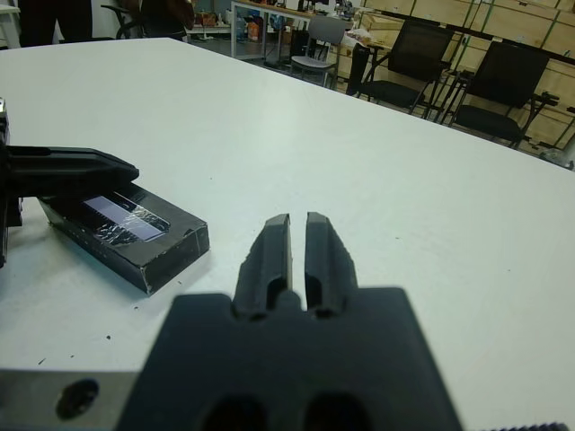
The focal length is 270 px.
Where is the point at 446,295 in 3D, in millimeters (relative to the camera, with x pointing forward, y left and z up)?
(210, -118, -52)

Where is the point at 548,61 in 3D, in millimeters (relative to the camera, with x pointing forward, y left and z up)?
(1781, -1760, 1181)

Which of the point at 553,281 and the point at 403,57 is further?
the point at 403,57

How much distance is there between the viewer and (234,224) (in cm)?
23.5

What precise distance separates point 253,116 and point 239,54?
395.4 centimetres

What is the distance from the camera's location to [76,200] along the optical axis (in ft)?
0.620

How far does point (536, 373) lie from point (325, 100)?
536 millimetres

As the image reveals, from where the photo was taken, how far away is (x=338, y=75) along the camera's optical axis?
2.587 m

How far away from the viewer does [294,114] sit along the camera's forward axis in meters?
0.462

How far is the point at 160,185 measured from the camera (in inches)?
10.24

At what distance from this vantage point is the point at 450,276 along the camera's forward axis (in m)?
0.227

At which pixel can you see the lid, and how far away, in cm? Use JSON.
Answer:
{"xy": [126, 212], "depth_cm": 18.8}

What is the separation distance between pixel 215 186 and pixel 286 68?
3.869 m

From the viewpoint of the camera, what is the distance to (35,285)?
16.5 cm

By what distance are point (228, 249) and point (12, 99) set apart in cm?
42.3

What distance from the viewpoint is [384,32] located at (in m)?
2.489

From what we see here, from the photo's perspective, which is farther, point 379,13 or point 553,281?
point 379,13
